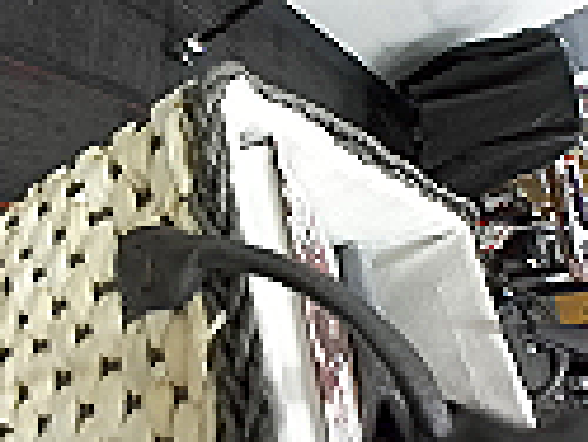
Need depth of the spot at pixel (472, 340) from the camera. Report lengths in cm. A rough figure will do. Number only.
42
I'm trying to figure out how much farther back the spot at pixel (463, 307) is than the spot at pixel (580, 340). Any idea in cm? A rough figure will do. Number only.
7
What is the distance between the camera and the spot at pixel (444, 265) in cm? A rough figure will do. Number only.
46
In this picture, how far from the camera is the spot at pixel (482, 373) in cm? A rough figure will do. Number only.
41
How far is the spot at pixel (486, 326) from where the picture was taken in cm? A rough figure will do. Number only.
42
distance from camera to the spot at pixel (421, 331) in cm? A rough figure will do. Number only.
45
